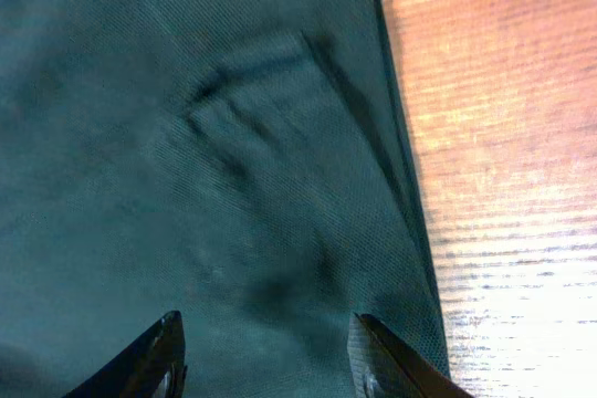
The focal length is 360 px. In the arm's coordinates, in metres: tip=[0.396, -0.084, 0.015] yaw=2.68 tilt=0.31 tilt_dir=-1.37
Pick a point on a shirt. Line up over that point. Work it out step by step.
Shirt: at (147, 166)
Where the gripper would land: (287, 294)
Offset right in the picture ≈ -0.046 m
Offset up in the picture ≈ 0.039 m
Picture right, in the arm's axes = (cos(yaw), sin(yaw)) = (cos(2.68), sin(2.68)) = (-0.895, 0.445)
Picture up, in the arm's axes = (-sin(yaw), cos(yaw)) = (-0.445, -0.895)
Move = offset right × picture right + offset up × picture up = -0.046 × (-0.895, 0.445) + 0.039 × (-0.445, -0.895) = (0.024, -0.055) m
Target = tip + move = (0.396, -0.084) + (0.024, -0.055) = (0.420, -0.139) m
Length of the move = √(0.024² + (-0.055)²) = 0.060 m
Lined up already (within 0.02 m)? 0.060 ≥ 0.02, so no
